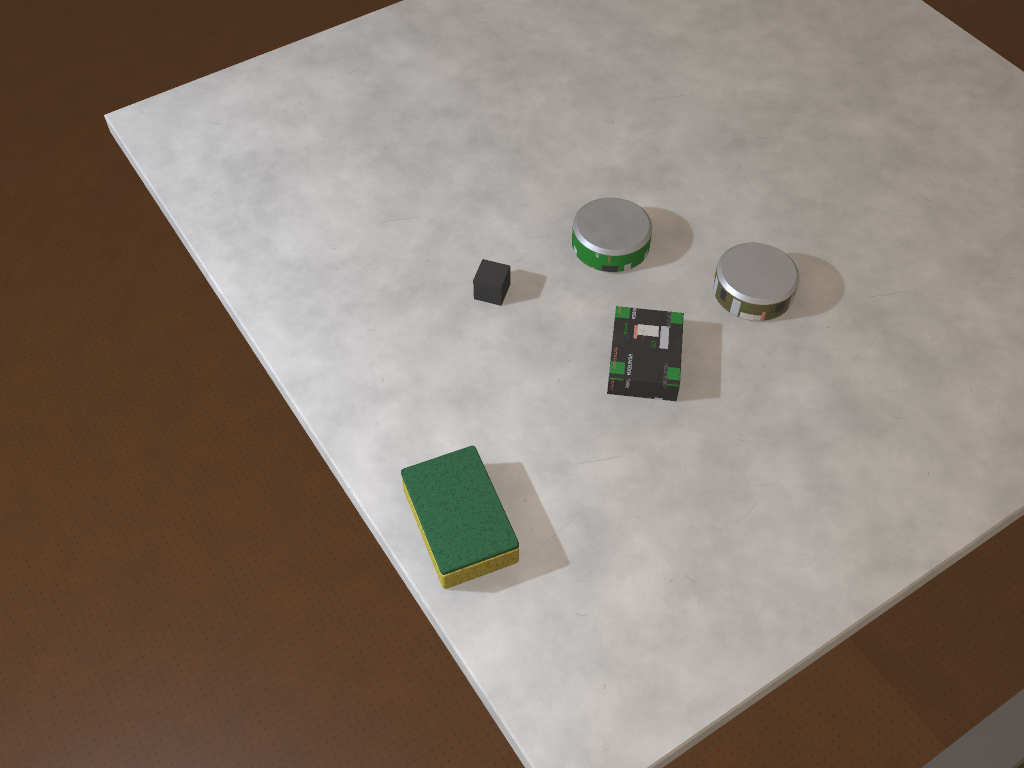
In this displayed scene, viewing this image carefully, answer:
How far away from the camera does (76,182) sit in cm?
241.0

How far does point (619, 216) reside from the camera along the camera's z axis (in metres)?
1.185

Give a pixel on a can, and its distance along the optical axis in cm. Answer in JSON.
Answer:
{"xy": [611, 234], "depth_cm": 116.9}

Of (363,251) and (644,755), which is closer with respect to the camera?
(644,755)

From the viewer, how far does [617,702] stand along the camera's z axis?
0.911 metres

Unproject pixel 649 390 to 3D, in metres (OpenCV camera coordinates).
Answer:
(0.134, 0.006, 1.077)

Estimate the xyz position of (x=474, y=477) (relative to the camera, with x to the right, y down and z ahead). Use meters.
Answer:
(-0.034, 0.084, 0.995)

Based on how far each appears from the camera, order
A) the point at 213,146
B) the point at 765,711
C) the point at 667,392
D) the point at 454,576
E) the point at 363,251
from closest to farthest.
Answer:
the point at 454,576 → the point at 667,392 → the point at 363,251 → the point at 213,146 → the point at 765,711

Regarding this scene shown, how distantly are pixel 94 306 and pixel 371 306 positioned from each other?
125.5cm

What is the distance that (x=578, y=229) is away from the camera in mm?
1174

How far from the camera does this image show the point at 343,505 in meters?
1.942

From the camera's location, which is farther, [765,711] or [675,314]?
[765,711]

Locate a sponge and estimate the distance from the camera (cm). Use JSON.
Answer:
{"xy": [460, 516], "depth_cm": 97.2}

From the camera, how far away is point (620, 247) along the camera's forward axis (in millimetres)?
1159

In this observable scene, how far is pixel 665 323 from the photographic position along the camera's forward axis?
3.631 feet

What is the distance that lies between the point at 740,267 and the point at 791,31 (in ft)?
1.495

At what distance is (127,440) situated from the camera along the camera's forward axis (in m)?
2.021

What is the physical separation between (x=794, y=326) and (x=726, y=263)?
9.6cm

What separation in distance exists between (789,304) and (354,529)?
1.011 meters
